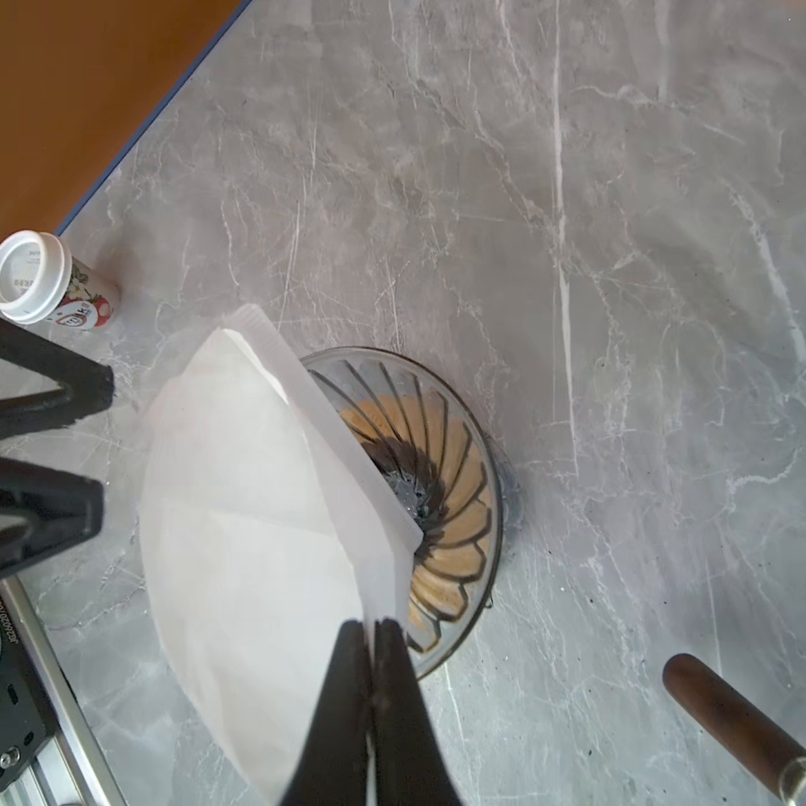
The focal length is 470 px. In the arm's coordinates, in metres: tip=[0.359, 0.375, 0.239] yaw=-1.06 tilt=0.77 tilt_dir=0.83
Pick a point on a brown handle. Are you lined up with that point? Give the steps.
Brown handle: pixel (760, 744)
Where the gripper would land if lowered straight down: (474, 550)
Error right in the picture ≈ 0.115 m
Error up in the picture ≈ -0.060 m
Picture right, in the arm's axes = (cos(yaw), sin(yaw)) = (cos(-1.06), sin(-1.06)) = (0.489, -0.872)
Picture up, in the arm's axes = (-sin(yaw), cos(yaw)) = (0.872, 0.489)
Move = error right × picture right + error up × picture up = 0.115 × (0.489, -0.872) + (-0.060) × (0.872, 0.489) = (0.004, -0.130) m
Goal = tip + move = (0.359, 0.375) + (0.004, -0.130) = (0.363, 0.245) m
Length of the move = √(0.004² + (-0.130)²) = 0.130 m
Lined up (within 0.02 m)? 0.130 ≥ 0.02, so no
